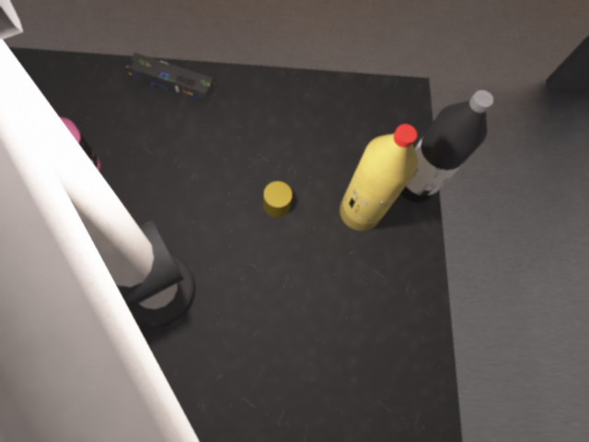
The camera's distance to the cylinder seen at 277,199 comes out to 873 mm.
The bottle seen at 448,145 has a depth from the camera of 745 mm.
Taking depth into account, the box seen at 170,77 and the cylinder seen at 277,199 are 368 mm apart.
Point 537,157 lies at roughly 2032 mm from the camera.
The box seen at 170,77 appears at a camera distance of 967 mm.
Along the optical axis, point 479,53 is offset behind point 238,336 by 1380 mm.
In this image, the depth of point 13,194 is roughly 209 mm.
